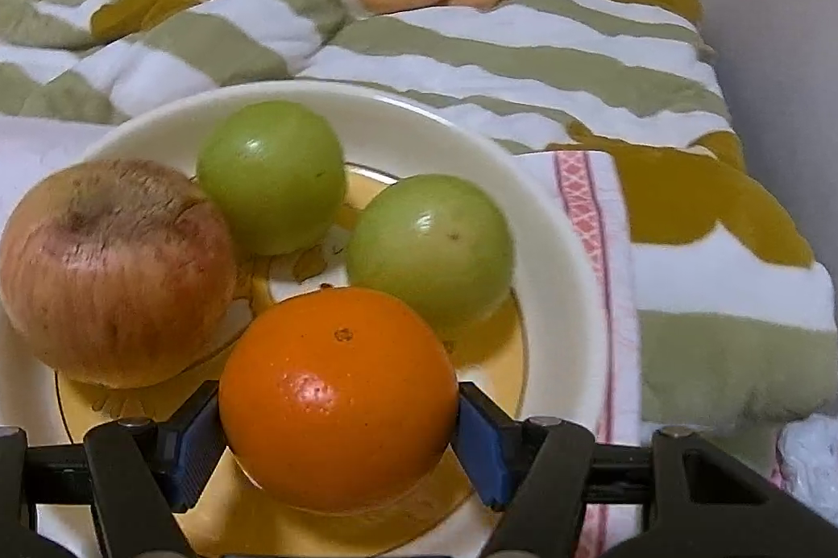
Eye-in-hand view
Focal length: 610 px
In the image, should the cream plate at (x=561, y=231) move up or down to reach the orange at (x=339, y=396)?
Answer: Down.
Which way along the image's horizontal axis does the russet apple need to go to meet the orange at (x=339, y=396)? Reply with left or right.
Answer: Right.
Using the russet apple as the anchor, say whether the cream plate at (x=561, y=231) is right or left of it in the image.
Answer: Right.
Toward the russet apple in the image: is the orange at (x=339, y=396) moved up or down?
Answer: Up.
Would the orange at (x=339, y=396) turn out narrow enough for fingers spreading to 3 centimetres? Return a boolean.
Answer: False
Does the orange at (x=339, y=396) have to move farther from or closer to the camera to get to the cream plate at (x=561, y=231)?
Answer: Farther.
